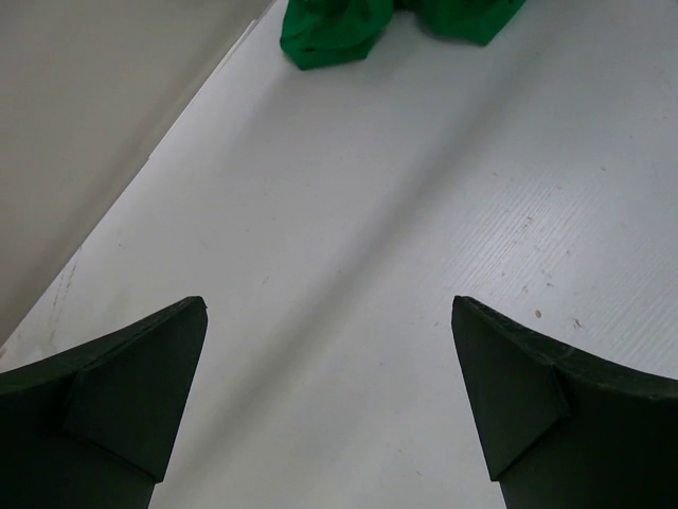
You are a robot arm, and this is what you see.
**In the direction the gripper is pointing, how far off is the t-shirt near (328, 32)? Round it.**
38 centimeters

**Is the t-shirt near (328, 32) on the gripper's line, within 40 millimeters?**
nope

